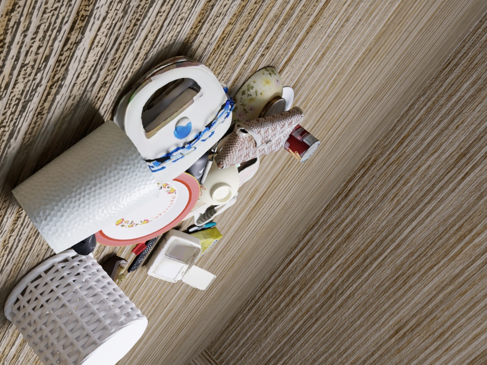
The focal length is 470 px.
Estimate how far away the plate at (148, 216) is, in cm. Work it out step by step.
Edge pixels: (102, 244), (193, 177)
Real size ≈ 22.0 cm
Size in pixels = √((193 − 102)² + (244 − 177)²) = 113 px
Distance = focal length × real size ÷ size in pixels = 470 × 22.0 ÷ 113 = 91.5 cm
